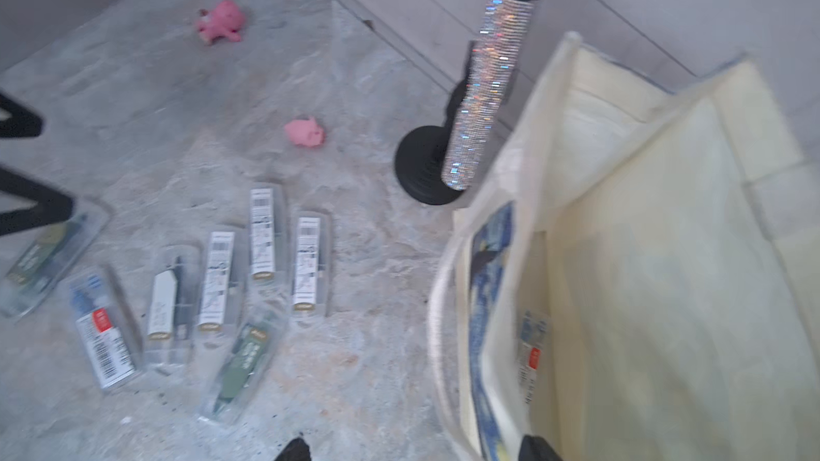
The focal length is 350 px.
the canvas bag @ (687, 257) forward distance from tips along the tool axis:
18.9 cm.
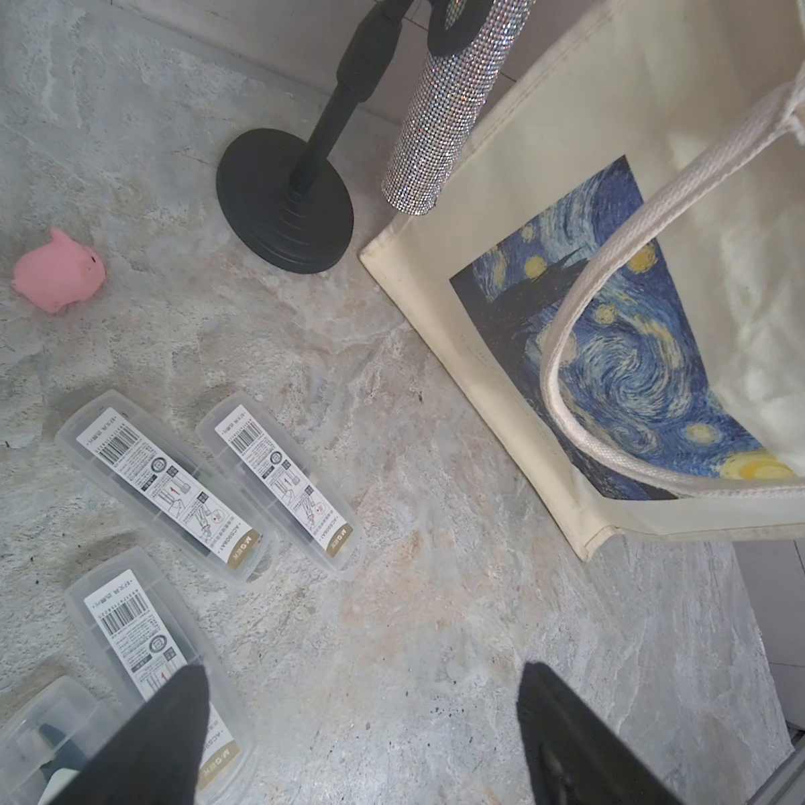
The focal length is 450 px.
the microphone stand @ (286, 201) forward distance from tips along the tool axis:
31.9 cm.
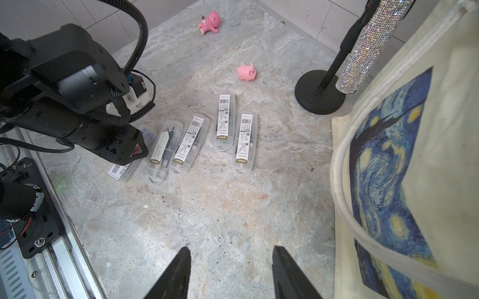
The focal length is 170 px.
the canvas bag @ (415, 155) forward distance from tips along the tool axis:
7.3 cm.
